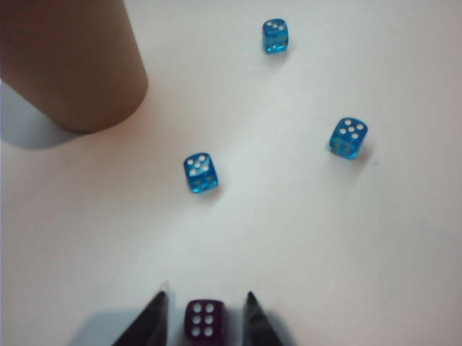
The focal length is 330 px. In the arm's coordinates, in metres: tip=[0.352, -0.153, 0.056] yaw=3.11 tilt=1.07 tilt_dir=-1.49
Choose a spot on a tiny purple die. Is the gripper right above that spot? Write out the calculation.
Tiny purple die: pixel (206, 313)
Going straight down, the gripper lands at: (216, 312)
Error right in the image ≈ -0.004 m
Error up in the image ≈ 0.000 m
Image right, in the arm's axes = (cos(yaw), sin(yaw)) = (cos(3.11), sin(3.11)) = (-1.000, 0.032)
Image up, in the arm's axes = (-sin(yaw), cos(yaw)) = (-0.032, -1.000)
Move = error right * image right + error up * image up = -0.004 * (-1.000, 0.032) + 0.000 * (-0.032, -1.000) = (0.004, 0.000) m
New position = tip + move = (0.352, -0.153) + (0.004, 0.000) = (0.356, -0.153) m
Length of the move = sqrt(0.004^2 + 0.000^2) = 0.004 m
Lined up (within 0.02 m)? 0.004 < 0.02, so yes
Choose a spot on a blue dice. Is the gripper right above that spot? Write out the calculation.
Blue dice: pixel (350, 131)
Going straight down, the gripper lands at: (216, 312)
Error right in the image ≈ 0.051 m
Error up in the image ≈ 0.066 m
Image right, in the arm's axes = (cos(yaw), sin(yaw)) = (cos(3.11), sin(3.11)) = (-1.000, 0.032)
Image up, in the arm's axes = (-sin(yaw), cos(yaw)) = (-0.032, -1.000)
Move = error right * image right + error up * image up = 0.051 * (-1.000, 0.032) + 0.066 * (-0.032, -1.000) = (-0.053, -0.064) m
New position = tip + move = (0.352, -0.153) + (-0.053, -0.064) = (0.299, -0.217) m
Length of the move = sqrt((-0.053)^2 + (-0.064)^2) = 0.083 m
Lined up (within 0.02 m)? 0.083 >= 0.02, so no
